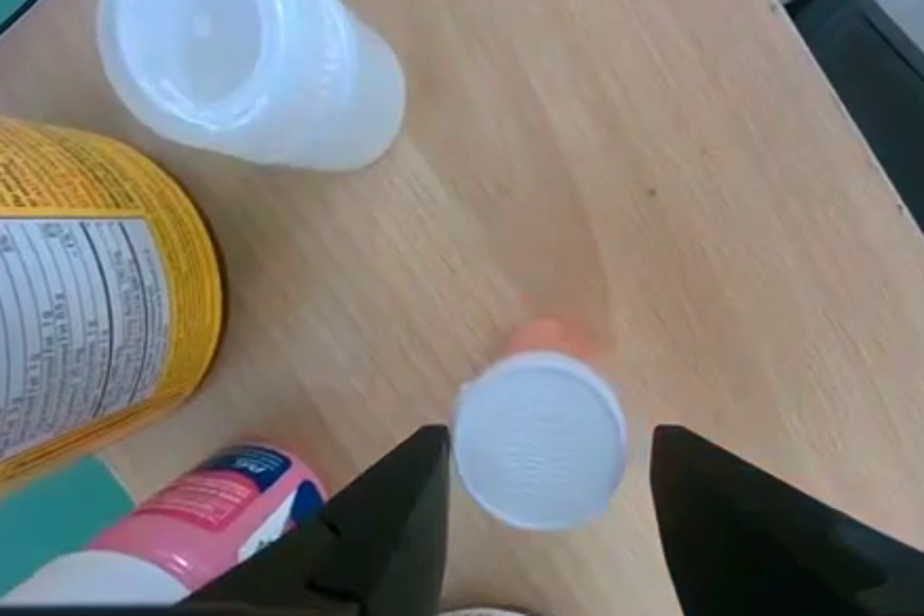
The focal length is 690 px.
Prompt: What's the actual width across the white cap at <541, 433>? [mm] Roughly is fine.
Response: 23

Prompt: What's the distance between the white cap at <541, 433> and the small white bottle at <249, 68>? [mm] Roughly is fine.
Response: 66

